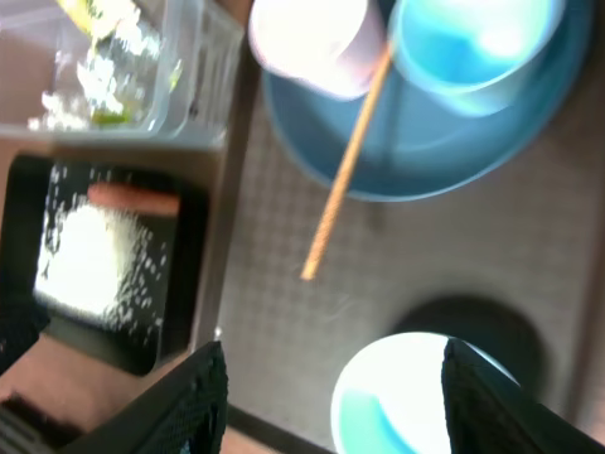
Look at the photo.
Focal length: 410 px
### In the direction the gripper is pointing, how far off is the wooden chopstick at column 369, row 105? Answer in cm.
Around 21.1 cm.

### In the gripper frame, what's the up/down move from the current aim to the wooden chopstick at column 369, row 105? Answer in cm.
Up by 3.0 cm.

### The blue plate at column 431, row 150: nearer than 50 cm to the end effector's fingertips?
Yes.

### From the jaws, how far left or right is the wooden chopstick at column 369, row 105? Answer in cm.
Right by 2.9 cm.

